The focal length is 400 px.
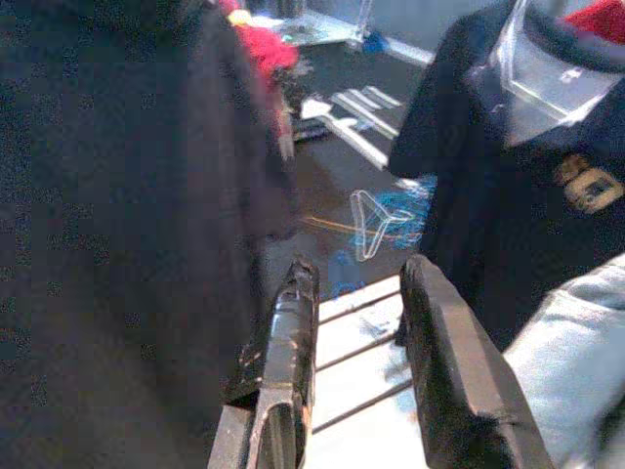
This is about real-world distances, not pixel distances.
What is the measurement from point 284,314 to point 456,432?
0.120ft

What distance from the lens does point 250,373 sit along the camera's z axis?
0.066m

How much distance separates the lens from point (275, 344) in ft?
0.233

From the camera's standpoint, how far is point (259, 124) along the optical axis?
395 mm

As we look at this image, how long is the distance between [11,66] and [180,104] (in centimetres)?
11.0

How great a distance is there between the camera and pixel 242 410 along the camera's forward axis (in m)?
0.063

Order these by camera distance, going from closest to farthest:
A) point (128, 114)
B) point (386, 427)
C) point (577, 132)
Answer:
point (128, 114) → point (577, 132) → point (386, 427)

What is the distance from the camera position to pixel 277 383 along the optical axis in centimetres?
6.5

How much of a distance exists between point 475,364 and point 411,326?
0.021 meters

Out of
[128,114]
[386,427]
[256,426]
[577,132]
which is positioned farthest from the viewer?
[386,427]

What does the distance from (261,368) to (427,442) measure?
0.113 feet

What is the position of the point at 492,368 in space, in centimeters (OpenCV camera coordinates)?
(3.0, 2.3, 6.6)

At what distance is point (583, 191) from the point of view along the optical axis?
416mm

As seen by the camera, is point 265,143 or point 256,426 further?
point 265,143

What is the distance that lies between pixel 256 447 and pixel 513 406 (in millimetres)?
41

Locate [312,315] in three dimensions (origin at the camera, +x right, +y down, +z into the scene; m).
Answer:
(0.000, 0.017, 0.084)

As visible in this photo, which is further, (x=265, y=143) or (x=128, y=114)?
(x=265, y=143)

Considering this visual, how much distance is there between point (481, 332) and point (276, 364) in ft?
0.126

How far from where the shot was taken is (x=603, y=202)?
40.7cm

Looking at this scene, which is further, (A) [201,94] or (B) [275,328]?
(A) [201,94]

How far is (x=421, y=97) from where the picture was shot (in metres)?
0.546

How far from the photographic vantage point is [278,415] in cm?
6.2

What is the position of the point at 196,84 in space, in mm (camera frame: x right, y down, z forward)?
(-99, -127, 327)
